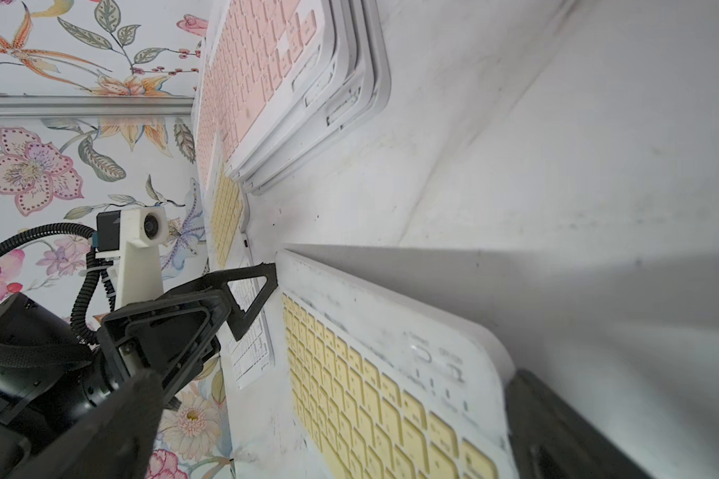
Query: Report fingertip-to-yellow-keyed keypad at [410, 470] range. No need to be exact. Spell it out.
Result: Seventy-two millimetres.
